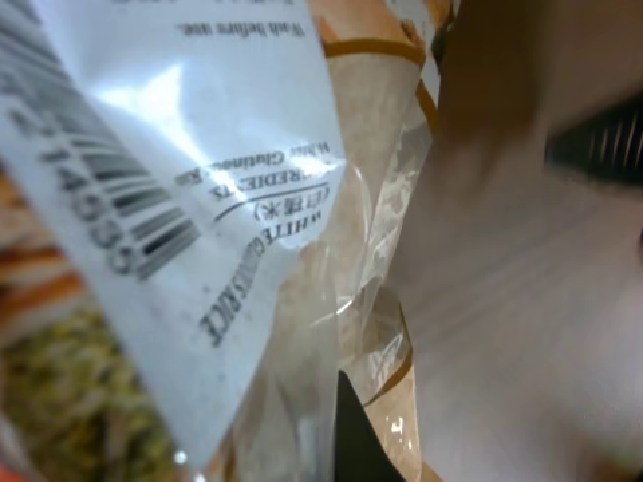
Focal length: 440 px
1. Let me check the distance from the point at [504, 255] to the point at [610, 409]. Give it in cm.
It comes to 22.1 cm.
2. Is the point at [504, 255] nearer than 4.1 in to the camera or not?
no
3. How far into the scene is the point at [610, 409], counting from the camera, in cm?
About 33.2 cm.
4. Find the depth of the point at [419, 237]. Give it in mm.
174 mm from the camera.
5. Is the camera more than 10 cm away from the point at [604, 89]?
yes
